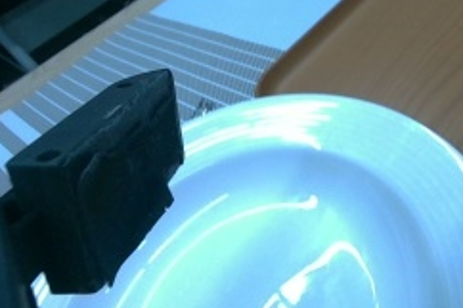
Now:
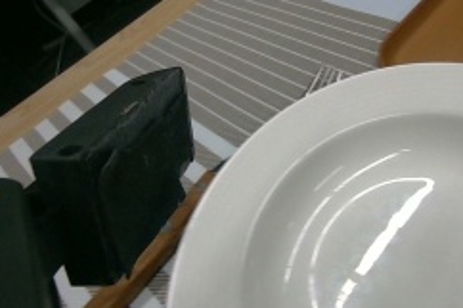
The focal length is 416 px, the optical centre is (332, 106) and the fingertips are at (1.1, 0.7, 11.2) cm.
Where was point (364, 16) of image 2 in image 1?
[259, 47]
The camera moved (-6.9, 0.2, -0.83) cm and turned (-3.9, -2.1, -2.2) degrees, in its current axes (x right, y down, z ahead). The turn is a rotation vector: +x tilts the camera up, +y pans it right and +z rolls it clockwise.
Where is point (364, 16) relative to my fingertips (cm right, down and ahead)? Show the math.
In image 1: (259, 47)
Lens distortion: small
Without the rotation = (259, 47) rotated by (3.9, 2.1, 2.2) degrees = (277, 16)
Shift in x = 277 - 364 = -87 px
Pixels from centre = 277 - 332 = -55 px
Depth = (focal length · move right - pixels from centre · move ahead) / shift = (416 · (-6.9) - (-55) · (-0.83)) / (-87) = (-2870.4 - 45.65) / (-87) = -2916.05 / (-87) = 33.5 cm
Right of the camera = (x - centre x) · depth / focal length = (364 - 332) · 33.5 / 416 = 2.6 cm
Down from the camera = (y - centre y) · depth / focal length = (16 - 106) · 33.5 / 416 = -7.2 cm
Offset = (right, down, depth) - fingertips = (2.6, -7.2, 33.5) - (1.1, 0.7, 11.2) = (1.5, -7.9, 22.3) cm
Between the fingers? no
